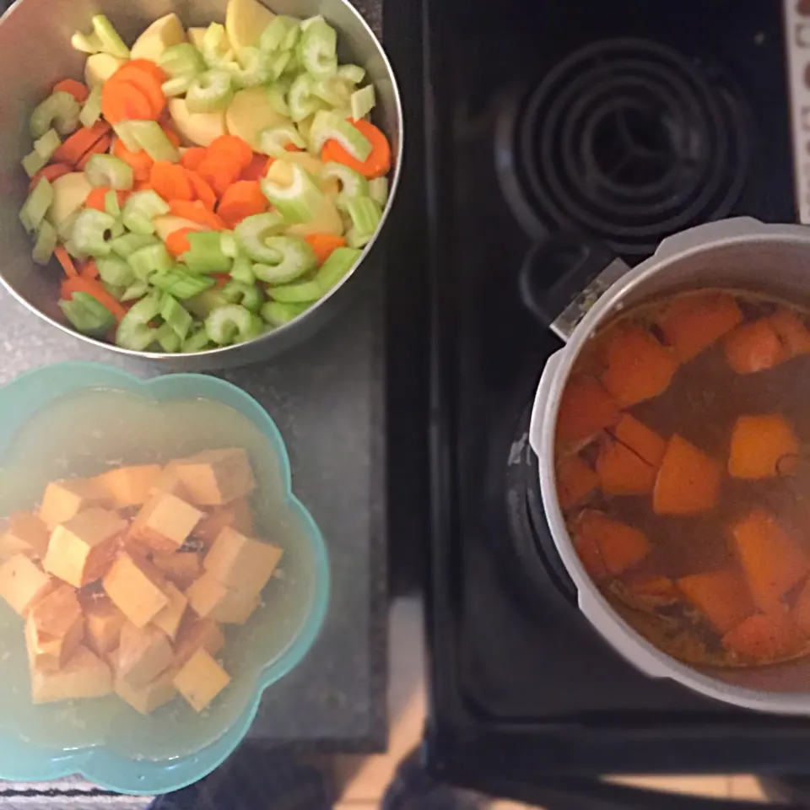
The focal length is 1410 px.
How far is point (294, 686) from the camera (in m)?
0.739
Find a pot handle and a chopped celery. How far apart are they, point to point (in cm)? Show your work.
Pot handle: at (568, 278), depth ≈ 73.3 cm
Chopped celery: at (287, 261), depth ≈ 73.5 cm
Offset in the image plane ≈ 14.6 cm
Depth offset = 73.5 - 73.3 = 0.2 cm
Total distance = sqrt(offset in the image plane^2 + depth offset^2) = sqrt(14.6^2 + 0.2^2) = 14.6 cm
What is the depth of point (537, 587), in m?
0.744
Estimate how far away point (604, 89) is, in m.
0.765
